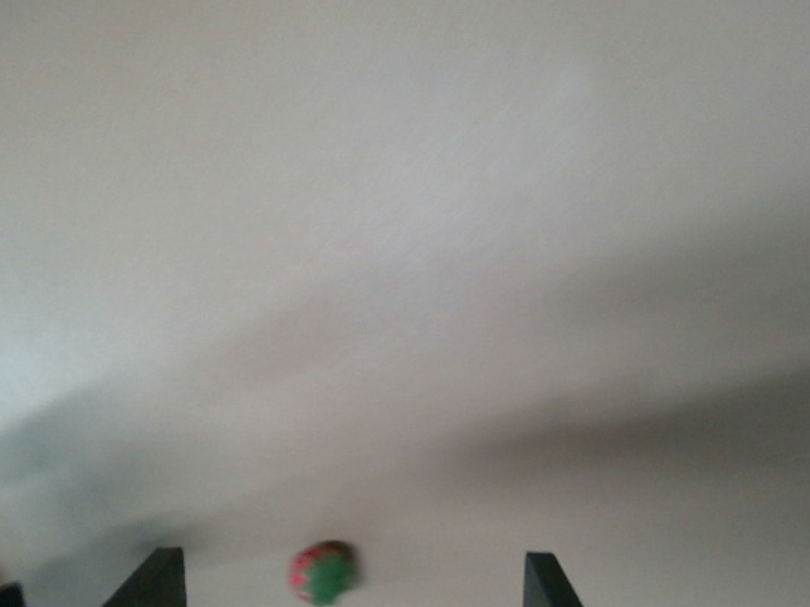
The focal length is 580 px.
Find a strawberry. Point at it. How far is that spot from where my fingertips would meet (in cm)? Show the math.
Where the fingertips would meet: pixel (359, 562), depth ≈ 16.4 cm
Strawberry: pixel (322, 573), depth ≈ 30.1 cm
Forward = object depth − fingertip depth = 30.1 − 16.4 = 13.7 cm
Right of the fingertips ≈ -2.8 cm
Down from the fingertips ≈ 5.6 cm
Total distance = √(forward² + right² + down²) = √(13.7² + (-2.8)² + 5.6²) = 15.1 cm
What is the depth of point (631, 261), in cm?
23.1
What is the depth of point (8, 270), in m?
0.338
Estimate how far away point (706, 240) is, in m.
0.221
